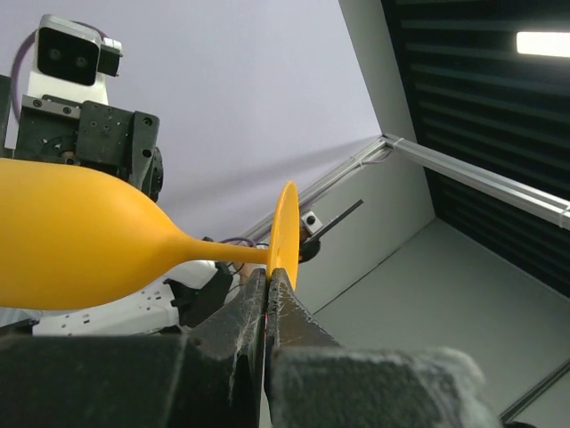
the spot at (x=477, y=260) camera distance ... 2.96 meters
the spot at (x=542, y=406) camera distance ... 2.15 meters
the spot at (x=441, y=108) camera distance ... 2.41 meters
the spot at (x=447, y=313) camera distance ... 2.76 meters
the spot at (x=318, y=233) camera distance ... 0.84 meters
